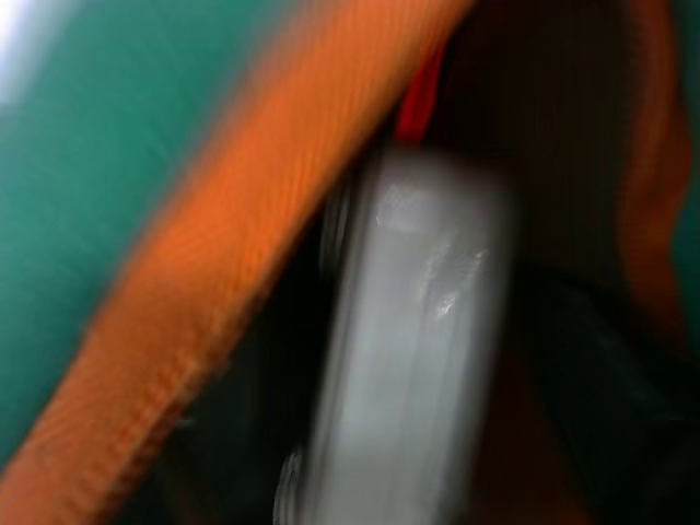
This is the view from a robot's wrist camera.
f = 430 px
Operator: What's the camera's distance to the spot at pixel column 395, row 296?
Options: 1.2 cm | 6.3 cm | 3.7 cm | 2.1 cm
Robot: 6.3 cm
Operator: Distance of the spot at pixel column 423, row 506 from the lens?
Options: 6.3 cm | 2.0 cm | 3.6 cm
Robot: 6.3 cm
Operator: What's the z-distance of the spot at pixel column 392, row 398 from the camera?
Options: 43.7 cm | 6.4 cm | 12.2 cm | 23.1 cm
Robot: 6.4 cm
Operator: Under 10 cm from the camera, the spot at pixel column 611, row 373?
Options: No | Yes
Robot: Yes
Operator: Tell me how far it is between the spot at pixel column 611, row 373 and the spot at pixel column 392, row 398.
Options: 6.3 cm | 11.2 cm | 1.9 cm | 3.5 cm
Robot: 3.5 cm
